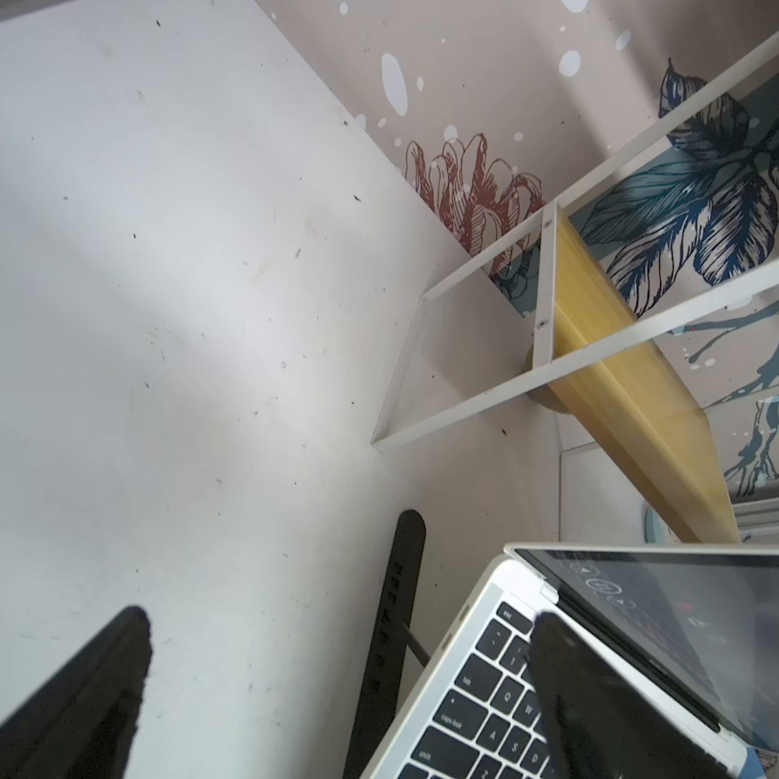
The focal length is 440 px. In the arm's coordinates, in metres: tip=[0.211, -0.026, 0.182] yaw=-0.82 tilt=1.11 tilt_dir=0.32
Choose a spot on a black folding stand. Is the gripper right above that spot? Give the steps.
Black folding stand: at (393, 627)
Spot straight below the gripper: (120, 629)
Gap right in the picture ~ 0.180 m
Gap up in the picture ~ 0.000 m
Picture right, in the arm's axes = (cos(yaw), sin(yaw)) = (cos(-0.82), sin(-0.82)) = (0.682, -0.731)
Picture up, in the arm's axes = (-sin(yaw), cos(yaw)) = (0.731, 0.682)
Move = gap right * picture right + gap up * picture up = 0.180 * (0.682, -0.731) + 0.000 * (0.731, 0.682) = (0.123, -0.132) m
Goal = tip + move = (0.211, -0.026) + (0.123, -0.132) = (0.334, -0.158) m
Length of the move = sqrt(0.123**2 + (-0.132)**2) = 0.180 m
Lined up (within 0.02 m)? 0.180 >= 0.02, so no
